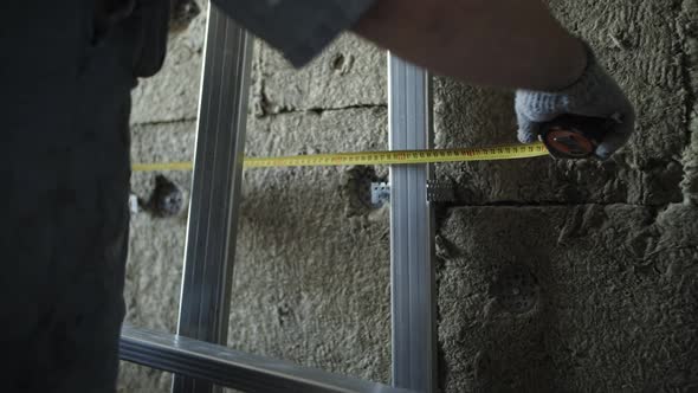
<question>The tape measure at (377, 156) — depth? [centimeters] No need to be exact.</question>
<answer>About 124 centimeters.</answer>
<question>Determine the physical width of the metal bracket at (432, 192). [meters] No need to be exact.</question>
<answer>About 0.03 meters.</answer>
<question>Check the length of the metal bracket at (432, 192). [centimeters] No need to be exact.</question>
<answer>About 13 centimeters.</answer>
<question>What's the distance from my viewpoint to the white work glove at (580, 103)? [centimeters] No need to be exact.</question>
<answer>About 91 centimeters.</answer>
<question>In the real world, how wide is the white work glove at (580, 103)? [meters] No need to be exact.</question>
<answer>About 0.13 meters.</answer>
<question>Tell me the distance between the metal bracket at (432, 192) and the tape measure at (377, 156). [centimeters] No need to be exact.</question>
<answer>About 10 centimeters.</answer>
